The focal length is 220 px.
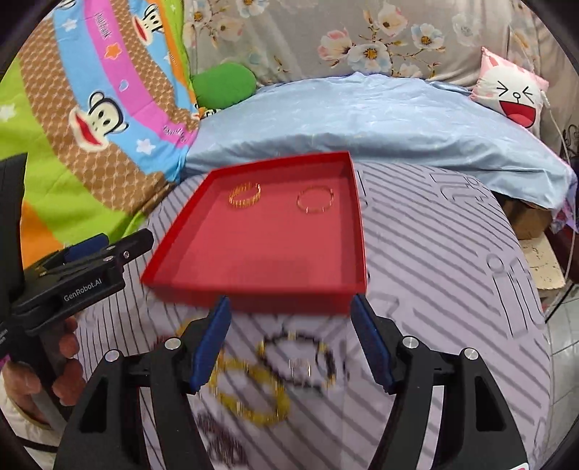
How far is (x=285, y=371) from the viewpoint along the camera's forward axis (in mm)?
174

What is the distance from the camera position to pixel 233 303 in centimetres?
20.7

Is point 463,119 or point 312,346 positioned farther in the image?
point 463,119

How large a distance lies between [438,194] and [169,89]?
0.893 metres

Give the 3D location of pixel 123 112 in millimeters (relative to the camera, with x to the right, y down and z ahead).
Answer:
(-508, -398, 452)

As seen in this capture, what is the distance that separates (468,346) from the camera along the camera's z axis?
5.51 inches

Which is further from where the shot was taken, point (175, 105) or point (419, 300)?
point (175, 105)

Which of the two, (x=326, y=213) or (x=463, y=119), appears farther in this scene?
(x=463, y=119)

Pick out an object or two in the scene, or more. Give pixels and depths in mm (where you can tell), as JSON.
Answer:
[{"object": "chunky gold bangle", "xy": [245, 195]}, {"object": "red tray", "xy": [174, 250], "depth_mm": 283}, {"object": "thin gold bangle", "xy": [315, 200]}]

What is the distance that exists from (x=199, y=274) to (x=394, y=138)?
1.428 feet

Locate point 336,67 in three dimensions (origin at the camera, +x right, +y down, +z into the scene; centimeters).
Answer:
(23.2, -90.1, 87.4)

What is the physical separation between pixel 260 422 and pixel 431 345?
6.41 inches

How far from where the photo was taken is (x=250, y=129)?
0.539m

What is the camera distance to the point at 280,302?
0.622 feet

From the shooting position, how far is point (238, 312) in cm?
22.3

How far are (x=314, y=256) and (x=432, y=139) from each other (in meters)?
0.375

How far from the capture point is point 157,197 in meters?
0.478

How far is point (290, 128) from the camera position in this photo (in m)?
0.483
